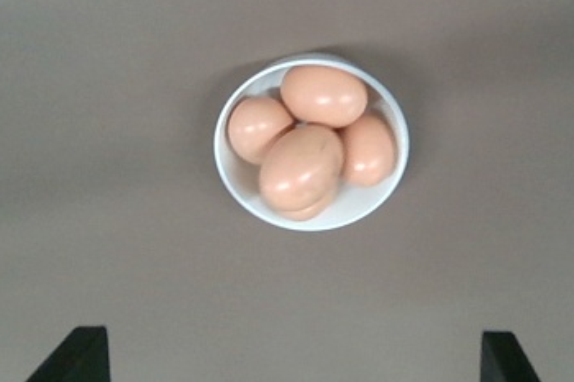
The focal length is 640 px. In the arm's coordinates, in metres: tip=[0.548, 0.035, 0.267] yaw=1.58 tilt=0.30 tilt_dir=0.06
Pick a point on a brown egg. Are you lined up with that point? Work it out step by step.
Brown egg: at (328, 95)
Going straight down, the gripper lands at: (311, 58)
Error right in the picture ≈ 0.010 m
Error up in the picture ≈ -0.021 m
Picture right, in the arm's axes = (cos(yaw), sin(yaw)) = (cos(1.58), sin(1.58)) = (-0.009, 1.000)
Picture up, in the arm's axes = (-sin(yaw), cos(yaw)) = (-1.000, -0.009)
Move = error right × picture right + error up × picture up = 0.010 × (-0.009, 1.000) + (-0.021) × (-1.000, -0.009) = (0.021, 0.010) m
Target = tip + move = (0.548, 0.035) + (0.021, 0.010) = (0.569, 0.045) m
Distance to move = √(0.021² + 0.010²) = 0.023 m
Lined up (within 0.02 m)? 0.023 ≥ 0.02, so no
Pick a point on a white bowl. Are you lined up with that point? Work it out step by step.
White bowl: at (355, 202)
Going straight down, the gripper lands at: (311, 58)
Error right in the picture ≈ 0.025 m
Error up in the picture ≈ -0.098 m
Picture right, in the arm's axes = (cos(yaw), sin(yaw)) = (cos(1.58), sin(1.58)) = (-0.009, 1.000)
Picture up, in the arm's axes = (-sin(yaw), cos(yaw)) = (-1.000, -0.009)
Move = error right × picture right + error up × picture up = 0.025 × (-0.009, 1.000) + (-0.098) × (-1.000, -0.009) = (0.098, 0.026) m
Target = tip + move = (0.548, 0.035) + (0.098, 0.026) = (0.646, 0.061) m
Distance to move = √(0.098² + 0.026²) = 0.101 m
Lined up (within 0.02 m)? 0.101 ≥ 0.02, so no
